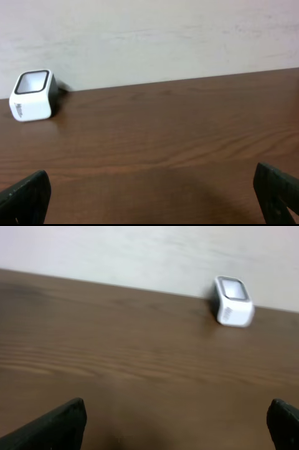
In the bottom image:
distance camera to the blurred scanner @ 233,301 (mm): 485
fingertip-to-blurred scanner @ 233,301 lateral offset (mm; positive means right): 139
